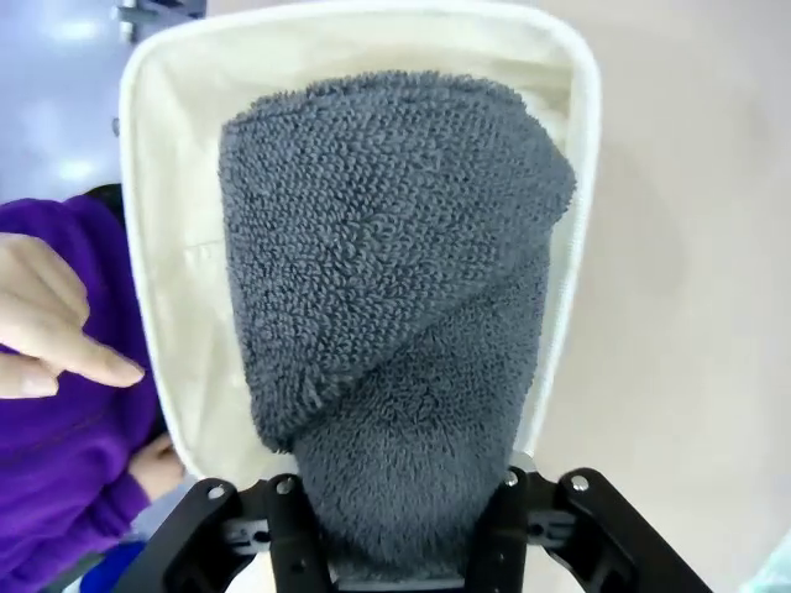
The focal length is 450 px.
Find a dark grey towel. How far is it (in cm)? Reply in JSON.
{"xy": [393, 200], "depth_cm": 8.1}
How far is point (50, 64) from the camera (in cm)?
127.8
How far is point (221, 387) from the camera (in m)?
0.327
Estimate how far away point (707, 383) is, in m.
0.256
